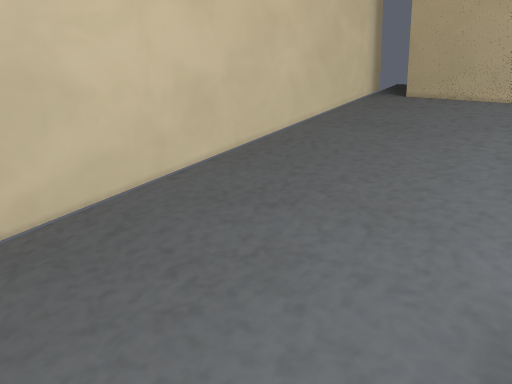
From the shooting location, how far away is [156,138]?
1.951 metres

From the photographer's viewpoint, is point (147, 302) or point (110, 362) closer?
point (110, 362)

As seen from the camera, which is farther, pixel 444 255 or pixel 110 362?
pixel 444 255

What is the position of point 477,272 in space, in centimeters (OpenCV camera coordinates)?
(61.1, 22.2, 112.1)

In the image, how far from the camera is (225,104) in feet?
7.332

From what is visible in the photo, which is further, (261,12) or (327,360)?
(261,12)

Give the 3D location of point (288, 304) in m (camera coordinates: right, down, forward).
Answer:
(0.085, 0.295, 1.066)

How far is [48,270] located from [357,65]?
2676mm

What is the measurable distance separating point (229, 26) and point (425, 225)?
4.708 feet

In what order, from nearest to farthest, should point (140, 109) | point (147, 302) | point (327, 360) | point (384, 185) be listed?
point (327, 360) < point (147, 302) < point (384, 185) < point (140, 109)

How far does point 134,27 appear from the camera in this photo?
68.84 inches

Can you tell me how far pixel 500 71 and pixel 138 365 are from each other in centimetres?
287.9

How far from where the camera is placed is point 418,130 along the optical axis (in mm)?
2368

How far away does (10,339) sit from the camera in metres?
1.034

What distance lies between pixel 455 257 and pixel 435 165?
2.523ft

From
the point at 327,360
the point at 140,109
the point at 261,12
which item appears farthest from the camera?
the point at 261,12

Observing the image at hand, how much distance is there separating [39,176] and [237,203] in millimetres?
782

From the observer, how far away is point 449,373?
2.722 ft

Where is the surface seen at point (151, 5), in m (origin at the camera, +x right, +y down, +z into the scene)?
(-0.459, -0.820, 1.785)

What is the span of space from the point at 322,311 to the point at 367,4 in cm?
278.0

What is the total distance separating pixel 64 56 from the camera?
156.3 cm

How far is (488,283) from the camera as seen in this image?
1.075 metres

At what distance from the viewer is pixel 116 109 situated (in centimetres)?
176.8
